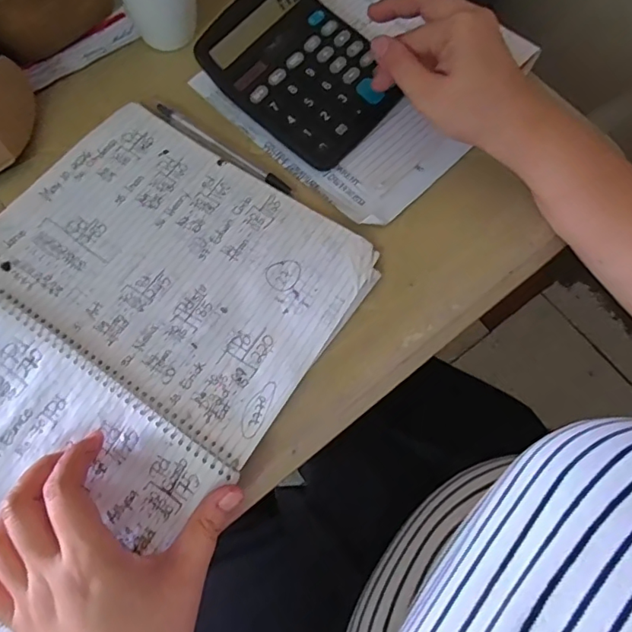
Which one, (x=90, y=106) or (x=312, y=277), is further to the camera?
(x=90, y=106)

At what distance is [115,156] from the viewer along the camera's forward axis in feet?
1.276

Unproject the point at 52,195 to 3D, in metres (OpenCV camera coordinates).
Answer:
(-0.198, -0.090, 0.371)

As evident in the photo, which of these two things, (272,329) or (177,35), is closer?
(272,329)

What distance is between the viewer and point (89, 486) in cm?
31.9

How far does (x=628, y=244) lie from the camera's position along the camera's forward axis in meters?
0.352

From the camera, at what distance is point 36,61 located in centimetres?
42.7

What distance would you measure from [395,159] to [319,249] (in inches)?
4.02

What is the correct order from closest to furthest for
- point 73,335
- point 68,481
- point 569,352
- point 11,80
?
1. point 68,481
2. point 73,335
3. point 11,80
4. point 569,352

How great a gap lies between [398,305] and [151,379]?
0.181m

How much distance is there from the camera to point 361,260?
1.213 feet

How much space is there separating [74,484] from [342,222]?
0.246 metres

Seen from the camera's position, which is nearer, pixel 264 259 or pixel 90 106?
pixel 264 259

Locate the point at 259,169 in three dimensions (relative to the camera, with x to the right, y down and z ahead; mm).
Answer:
(-45, -116, 398)

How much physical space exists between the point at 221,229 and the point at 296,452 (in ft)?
0.564

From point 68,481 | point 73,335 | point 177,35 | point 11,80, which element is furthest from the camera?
point 177,35

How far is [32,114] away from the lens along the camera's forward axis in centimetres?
40.3

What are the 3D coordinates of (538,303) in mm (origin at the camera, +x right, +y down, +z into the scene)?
(466, -28, 1085)

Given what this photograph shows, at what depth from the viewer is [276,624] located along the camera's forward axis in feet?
1.512

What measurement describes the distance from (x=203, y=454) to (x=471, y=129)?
282 millimetres

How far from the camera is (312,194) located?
39.4 cm

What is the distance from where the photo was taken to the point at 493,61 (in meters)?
0.332

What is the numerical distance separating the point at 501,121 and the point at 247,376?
9.59 inches
